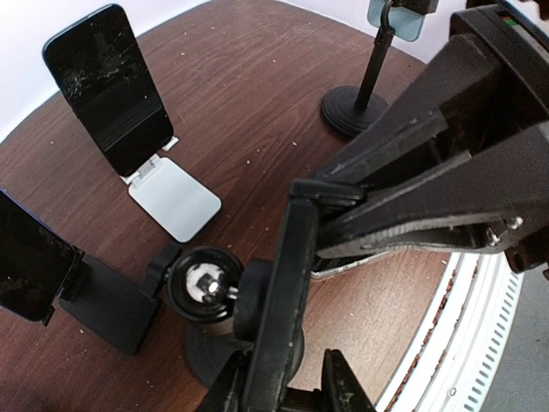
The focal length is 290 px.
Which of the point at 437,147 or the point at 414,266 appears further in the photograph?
the point at 414,266

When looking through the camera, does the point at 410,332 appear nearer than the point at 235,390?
No

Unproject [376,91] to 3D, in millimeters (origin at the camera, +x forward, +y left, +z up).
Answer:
(442, -160, 209)

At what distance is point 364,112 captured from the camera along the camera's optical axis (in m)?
0.392

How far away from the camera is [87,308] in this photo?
24.9 cm

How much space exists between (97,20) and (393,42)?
594mm

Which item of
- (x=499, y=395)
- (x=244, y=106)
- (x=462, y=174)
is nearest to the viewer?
(x=462, y=174)

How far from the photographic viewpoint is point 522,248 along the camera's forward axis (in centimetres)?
8.2

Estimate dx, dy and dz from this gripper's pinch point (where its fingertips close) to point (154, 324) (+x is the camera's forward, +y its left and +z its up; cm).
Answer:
(16.5, 12.9, -5.8)

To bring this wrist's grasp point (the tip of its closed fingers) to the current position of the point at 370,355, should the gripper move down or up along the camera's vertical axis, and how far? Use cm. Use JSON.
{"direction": "down", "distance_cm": 8.9}

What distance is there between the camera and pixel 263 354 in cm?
6.6

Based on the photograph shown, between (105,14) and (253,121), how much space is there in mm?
255

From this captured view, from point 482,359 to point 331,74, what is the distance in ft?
1.576

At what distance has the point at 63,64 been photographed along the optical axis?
0.471 feet

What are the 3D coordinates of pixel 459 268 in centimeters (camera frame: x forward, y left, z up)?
(30.8, -22.0, -6.6)

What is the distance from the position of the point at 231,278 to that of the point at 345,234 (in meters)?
0.038

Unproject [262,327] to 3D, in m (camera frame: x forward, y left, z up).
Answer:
(0.069, 0.005, -0.028)

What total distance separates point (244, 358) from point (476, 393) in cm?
32.5

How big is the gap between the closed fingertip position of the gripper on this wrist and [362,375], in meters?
0.206

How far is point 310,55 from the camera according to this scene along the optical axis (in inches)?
18.67

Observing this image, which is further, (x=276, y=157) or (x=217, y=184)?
(x=276, y=157)

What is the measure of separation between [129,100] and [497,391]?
496 millimetres

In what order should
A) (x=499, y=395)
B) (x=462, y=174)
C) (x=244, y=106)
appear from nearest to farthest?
1. (x=462, y=174)
2. (x=499, y=395)
3. (x=244, y=106)

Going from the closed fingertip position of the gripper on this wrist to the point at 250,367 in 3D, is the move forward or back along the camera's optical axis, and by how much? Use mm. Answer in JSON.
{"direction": "back", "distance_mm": 28}

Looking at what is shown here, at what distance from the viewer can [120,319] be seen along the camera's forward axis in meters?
0.250

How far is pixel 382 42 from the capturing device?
0.945 feet

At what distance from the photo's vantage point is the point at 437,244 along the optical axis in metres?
0.093
